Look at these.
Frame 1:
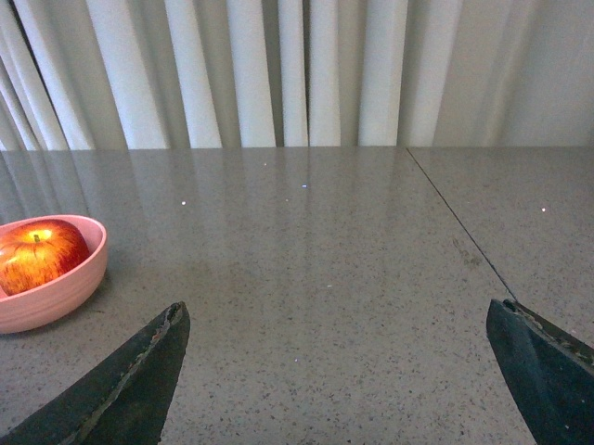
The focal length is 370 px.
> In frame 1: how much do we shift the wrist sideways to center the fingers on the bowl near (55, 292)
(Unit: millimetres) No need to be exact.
201 millimetres left
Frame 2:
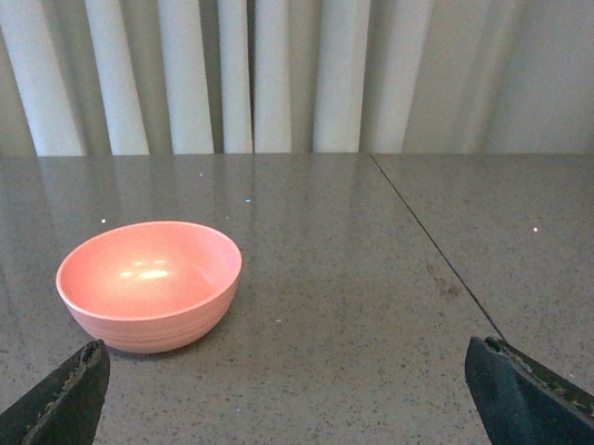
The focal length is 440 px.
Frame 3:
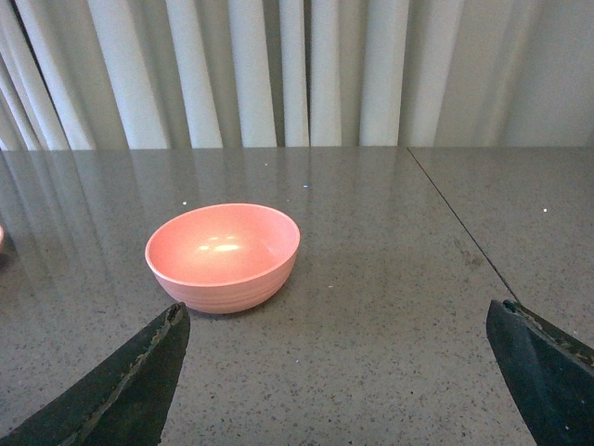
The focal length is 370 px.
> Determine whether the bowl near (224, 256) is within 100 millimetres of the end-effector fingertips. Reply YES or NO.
NO
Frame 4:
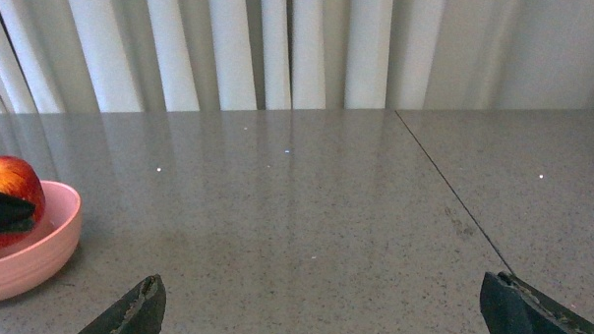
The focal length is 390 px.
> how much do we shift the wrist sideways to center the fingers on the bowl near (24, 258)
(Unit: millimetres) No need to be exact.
199 millimetres left
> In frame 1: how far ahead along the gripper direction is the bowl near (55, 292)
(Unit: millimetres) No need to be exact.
150 millimetres
